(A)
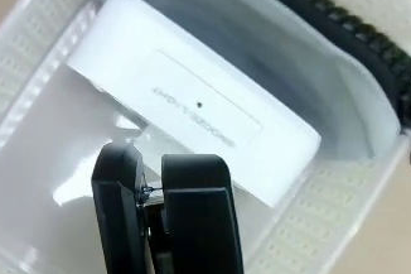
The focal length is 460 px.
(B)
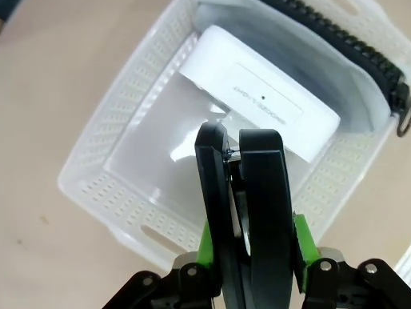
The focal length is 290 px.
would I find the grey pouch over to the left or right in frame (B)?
Right
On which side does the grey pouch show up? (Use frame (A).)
Right
